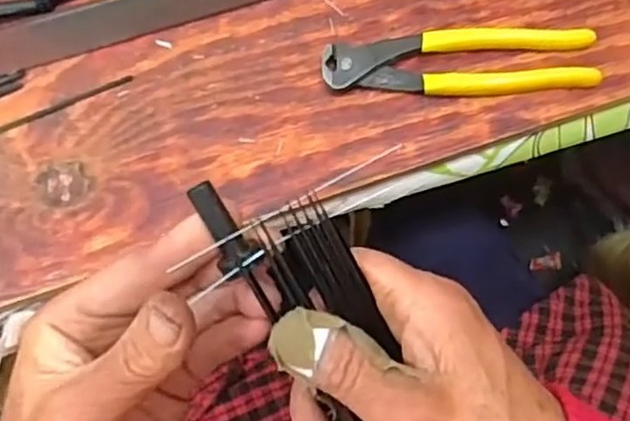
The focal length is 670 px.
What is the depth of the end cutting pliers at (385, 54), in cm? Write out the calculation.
Edges: (321, 59), (589, 46)
True size across the view ≈ 16.3 cm
Size in the image = √((589 - 321)² + (59 - 46)²) = 268 px
Distance = focal length × true size / size in the image = 670 × 16.3 / 268 = 40.8 cm
